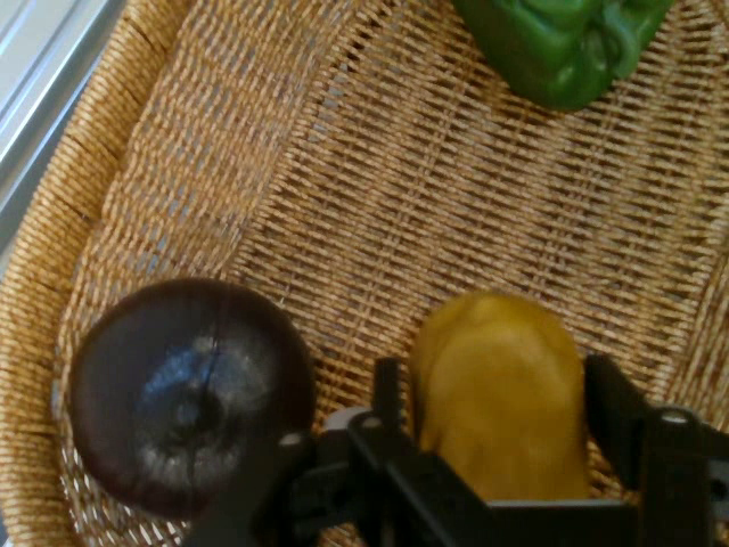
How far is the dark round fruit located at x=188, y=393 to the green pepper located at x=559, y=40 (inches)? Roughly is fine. roughly 6 in
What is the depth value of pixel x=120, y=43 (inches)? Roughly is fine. I'd estimate 10 in.
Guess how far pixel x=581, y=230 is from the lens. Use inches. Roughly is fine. Close to 10 in.
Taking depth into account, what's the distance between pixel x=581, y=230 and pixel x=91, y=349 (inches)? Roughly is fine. Roughly 7 in.
